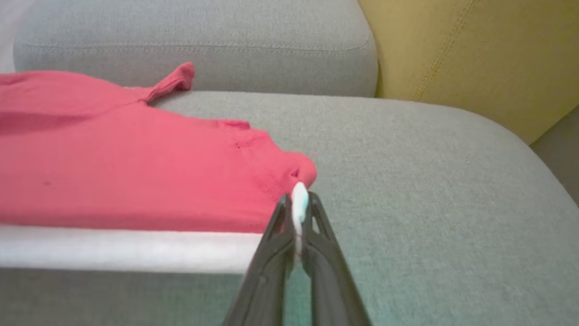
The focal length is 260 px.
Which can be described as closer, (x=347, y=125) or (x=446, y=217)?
(x=446, y=217)

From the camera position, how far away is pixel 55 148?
6.97 inches

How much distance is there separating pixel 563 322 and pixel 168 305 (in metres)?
0.242

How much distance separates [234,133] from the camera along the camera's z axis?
0.663ft

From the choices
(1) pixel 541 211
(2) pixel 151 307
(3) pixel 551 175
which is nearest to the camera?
(2) pixel 151 307

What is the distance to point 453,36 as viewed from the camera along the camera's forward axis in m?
0.327

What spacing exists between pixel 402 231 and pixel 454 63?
285 millimetres

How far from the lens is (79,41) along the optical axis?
0.349 metres

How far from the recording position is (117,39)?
1.164 feet

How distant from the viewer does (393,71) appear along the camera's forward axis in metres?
0.430

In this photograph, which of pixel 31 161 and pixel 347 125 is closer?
pixel 31 161

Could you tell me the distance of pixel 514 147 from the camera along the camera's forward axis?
0.265 meters

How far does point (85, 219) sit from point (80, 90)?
0.138 metres

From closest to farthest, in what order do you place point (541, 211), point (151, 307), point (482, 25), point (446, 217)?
1. point (151, 307)
2. point (446, 217)
3. point (541, 211)
4. point (482, 25)

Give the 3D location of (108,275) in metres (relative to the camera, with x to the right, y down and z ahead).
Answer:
(-0.096, 0.060, 0.135)

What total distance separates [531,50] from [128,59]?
20.42 inches

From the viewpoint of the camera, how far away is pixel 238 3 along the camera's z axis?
394mm

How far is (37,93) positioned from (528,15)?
1.606 feet

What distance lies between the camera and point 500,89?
362mm

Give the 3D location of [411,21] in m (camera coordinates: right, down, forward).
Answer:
(0.176, -0.204, 0.381)

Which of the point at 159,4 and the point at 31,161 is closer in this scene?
the point at 31,161

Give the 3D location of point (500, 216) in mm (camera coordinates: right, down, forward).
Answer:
(165, 42, 195)

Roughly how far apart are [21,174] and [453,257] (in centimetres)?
27.8
